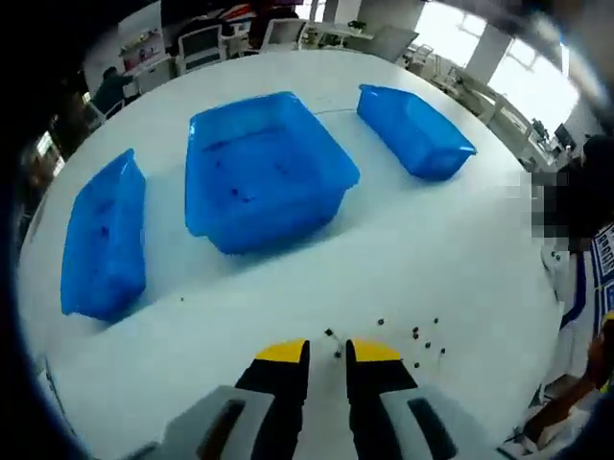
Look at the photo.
Prompt: Estimate the camera's range to pixel (460,367). Measure in millimetres. Roughly is fine.
Response: 133 millimetres

Prompt: Tell me how far into the scene pixel (298,291) sits, measured from the camera. Measure in millimetres. Roughly is fine.
Response: 152 millimetres

Prompt: Of pixel (488,253) and pixel (380,355), is the latter farther from the camera? Yes or no?
Response: no

Prompt: pixel (161,183) further from lens than pixel (258,262)
Yes or no?
Response: yes

Prompt: How far is pixel (298,291) located from pixel (161,183)? Measure in millimetres. Roughly is fine.
Response: 214 millimetres

Prompt: i need the depth for pixel (431,322)
Measure in millimetres. Roughly is fine.
Response: 151 millimetres

Prompt: How much is the distance from pixel (431,322) to pixel (380,355)? Measure in millimetres. Roughly is fine.
Response: 96 millimetres

